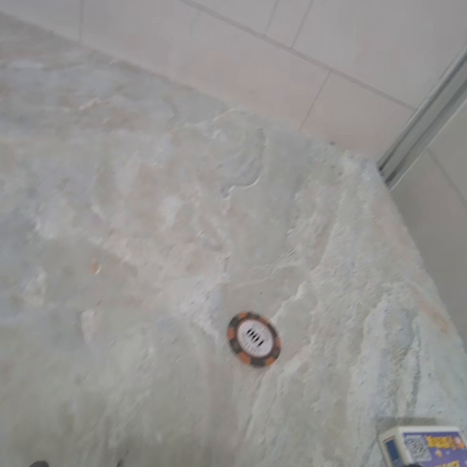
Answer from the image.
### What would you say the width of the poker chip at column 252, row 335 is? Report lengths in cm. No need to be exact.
Just about 4 centimeters.

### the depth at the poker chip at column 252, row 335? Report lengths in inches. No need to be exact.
10 inches, roughly.

